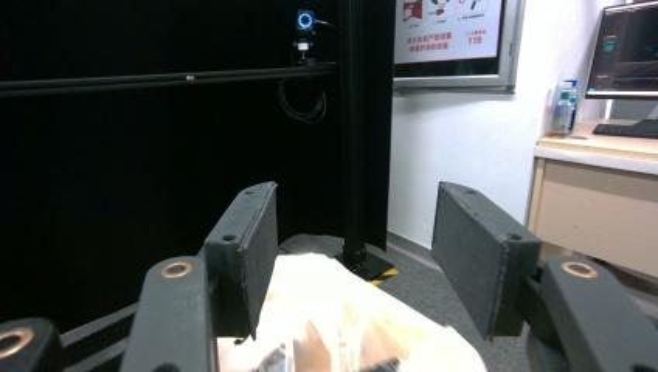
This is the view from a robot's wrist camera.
The bag located at (334, 309) is how far from point (450, 70)?
=> About 1.45 m.
Is the bag located at (334, 309) set back farther from the camera than point (348, 157)? Reply YES or NO.
=> NO
I need to know which is nearer the camera, point (638, 20) or point (84, 117).
=> Going with point (84, 117).
Along the viewing direction, how far away is point (450, 70)?
=> 1.43 m.
distance from camera to point (367, 250)?
=> Close to 1.96 m.
